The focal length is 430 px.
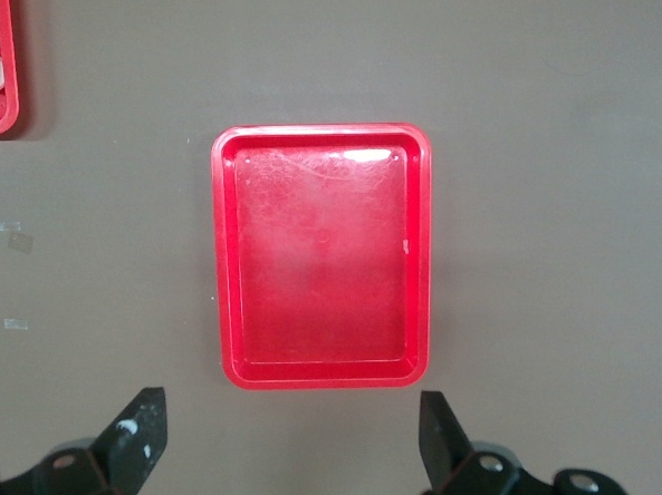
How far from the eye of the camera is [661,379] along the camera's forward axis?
59.3 cm

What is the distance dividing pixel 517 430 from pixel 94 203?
2.123ft

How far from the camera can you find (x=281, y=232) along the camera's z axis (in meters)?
0.558

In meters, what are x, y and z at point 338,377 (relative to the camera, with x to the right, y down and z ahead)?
(0.010, 0.169, 0.561)

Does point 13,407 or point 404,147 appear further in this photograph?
point 13,407

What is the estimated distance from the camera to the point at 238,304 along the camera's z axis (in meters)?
0.561

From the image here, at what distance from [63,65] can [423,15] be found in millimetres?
450

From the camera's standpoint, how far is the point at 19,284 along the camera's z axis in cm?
56.5

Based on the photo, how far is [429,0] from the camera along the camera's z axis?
0.520 m

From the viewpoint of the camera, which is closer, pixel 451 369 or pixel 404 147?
pixel 404 147

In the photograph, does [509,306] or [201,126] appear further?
[509,306]

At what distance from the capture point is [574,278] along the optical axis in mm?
571

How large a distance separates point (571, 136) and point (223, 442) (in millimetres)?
615

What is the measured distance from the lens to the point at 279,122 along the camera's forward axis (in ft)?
1.769

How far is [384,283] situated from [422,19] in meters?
0.333

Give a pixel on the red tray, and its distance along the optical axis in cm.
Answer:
(227, 308), 54.1 cm

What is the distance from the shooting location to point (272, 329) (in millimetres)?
575

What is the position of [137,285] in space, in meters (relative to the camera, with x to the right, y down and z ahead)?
(-0.255, 0.051, 0.567)
